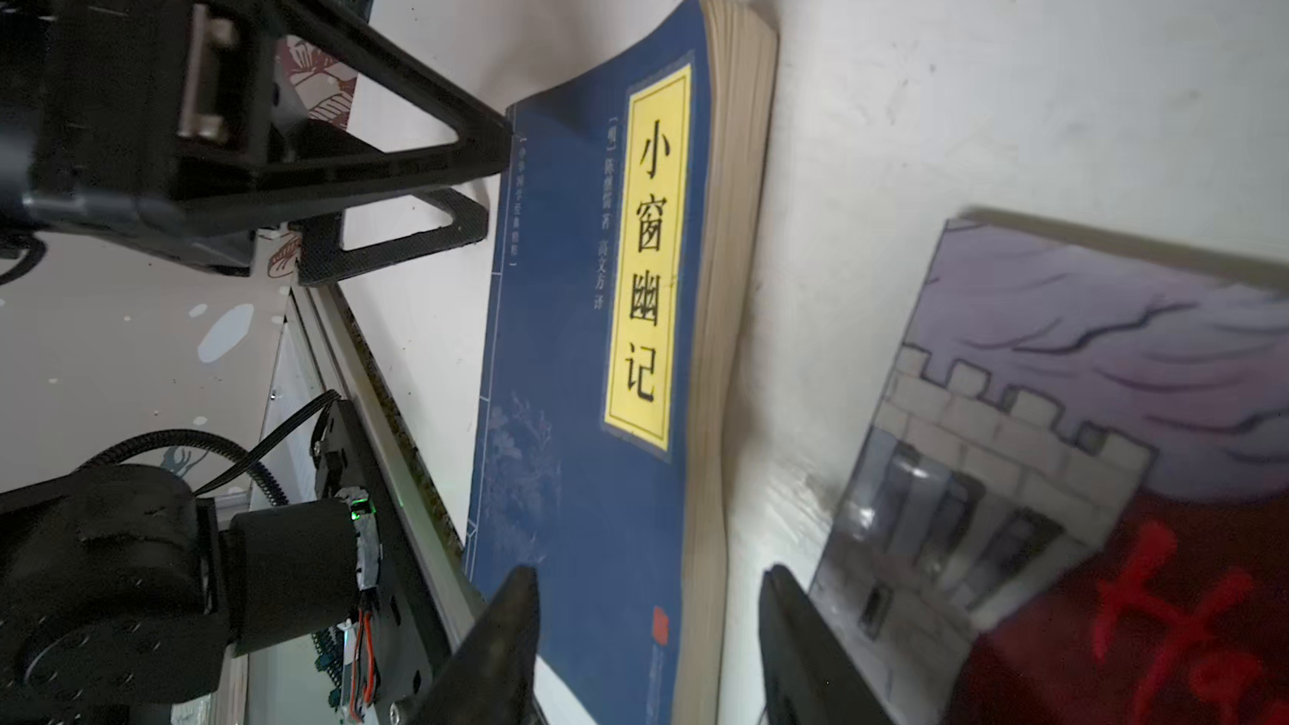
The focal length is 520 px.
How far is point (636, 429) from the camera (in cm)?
14.3
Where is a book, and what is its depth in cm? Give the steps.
Location: (632, 180)
Opposite edges: (583, 706), (643, 40)
Apparent size = √((643 - 583)² + (706 - 40)²) = 669 px
Actual size ≈ 18.3 cm
Depth = focal length × actual size / apparent size = 520 × 18.3 / 669 = 14.2 cm
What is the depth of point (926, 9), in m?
0.110
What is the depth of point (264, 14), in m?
0.120
